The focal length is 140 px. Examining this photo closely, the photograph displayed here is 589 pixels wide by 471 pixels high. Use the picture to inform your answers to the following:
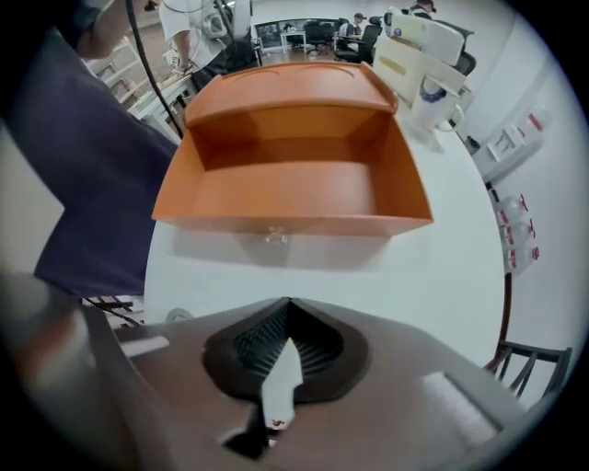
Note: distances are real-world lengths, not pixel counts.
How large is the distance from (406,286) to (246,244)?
0.559 feet

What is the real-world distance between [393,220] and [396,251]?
0.06m

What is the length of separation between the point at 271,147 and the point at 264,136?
0.061ft

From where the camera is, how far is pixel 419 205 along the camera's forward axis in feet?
0.28

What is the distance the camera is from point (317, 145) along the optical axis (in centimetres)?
15.2

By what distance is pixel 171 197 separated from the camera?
12.1 cm

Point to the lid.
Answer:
[285, 86]

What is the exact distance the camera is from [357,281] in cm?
11.9

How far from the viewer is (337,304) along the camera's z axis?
116mm

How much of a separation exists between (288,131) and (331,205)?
10.6 cm

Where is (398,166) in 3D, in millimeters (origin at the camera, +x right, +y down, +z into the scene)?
(101, -63, 106)

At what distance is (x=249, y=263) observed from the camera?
0.447 ft

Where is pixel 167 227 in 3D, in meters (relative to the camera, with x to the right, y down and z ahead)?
(-0.182, -0.007, 0.163)

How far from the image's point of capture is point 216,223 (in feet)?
0.37

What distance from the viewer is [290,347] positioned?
11.0 cm
